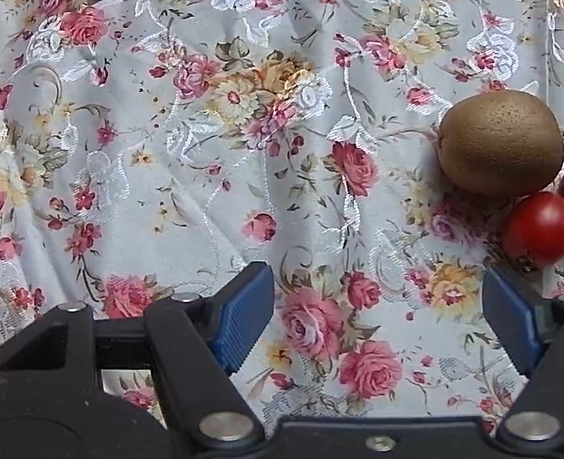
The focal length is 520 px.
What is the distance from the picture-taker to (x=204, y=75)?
0.827ft

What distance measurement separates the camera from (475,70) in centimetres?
25.4

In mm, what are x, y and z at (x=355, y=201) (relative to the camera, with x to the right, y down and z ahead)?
(33, -12, 232)

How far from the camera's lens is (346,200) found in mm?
228

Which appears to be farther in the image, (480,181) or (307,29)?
(307,29)

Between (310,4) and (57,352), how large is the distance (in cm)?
22.8

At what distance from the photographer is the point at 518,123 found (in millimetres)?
201

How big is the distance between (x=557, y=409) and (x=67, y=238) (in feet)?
0.706

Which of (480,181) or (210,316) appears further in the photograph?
(480,181)

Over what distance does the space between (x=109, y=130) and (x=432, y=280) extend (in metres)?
0.166

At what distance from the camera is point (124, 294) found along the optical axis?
0.219 meters

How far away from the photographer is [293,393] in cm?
21.0

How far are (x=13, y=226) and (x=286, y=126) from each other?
14.2cm

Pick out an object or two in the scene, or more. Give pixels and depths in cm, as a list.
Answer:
- kiwi (501, 141): 20.2 cm
- floral cloth (167, 10): 26.6 cm

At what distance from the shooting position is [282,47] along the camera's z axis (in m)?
0.258

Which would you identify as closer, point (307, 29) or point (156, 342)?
point (156, 342)

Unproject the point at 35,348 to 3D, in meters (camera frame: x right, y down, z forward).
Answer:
(-0.047, 0.023, 0.088)

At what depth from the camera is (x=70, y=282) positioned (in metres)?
0.222
